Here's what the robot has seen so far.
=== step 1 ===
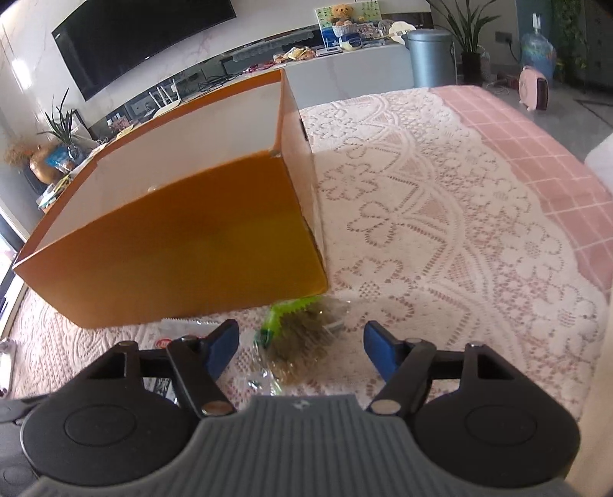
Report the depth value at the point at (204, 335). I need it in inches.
8.2

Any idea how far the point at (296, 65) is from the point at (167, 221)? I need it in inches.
59.7

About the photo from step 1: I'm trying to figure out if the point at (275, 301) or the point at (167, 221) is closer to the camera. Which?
point at (167, 221)

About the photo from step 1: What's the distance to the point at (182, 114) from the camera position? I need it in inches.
11.2

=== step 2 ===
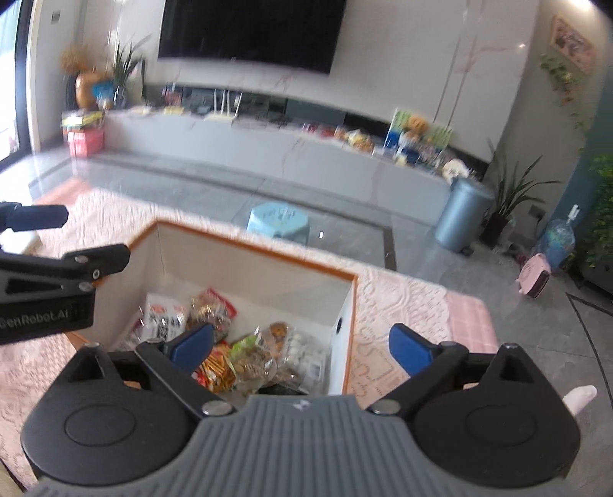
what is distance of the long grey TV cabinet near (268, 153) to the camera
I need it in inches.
62.8

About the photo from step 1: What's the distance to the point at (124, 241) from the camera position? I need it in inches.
6.0

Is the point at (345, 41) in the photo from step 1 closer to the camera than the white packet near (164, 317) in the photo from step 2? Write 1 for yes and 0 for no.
0

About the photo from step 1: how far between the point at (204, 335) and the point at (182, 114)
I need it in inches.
9.8

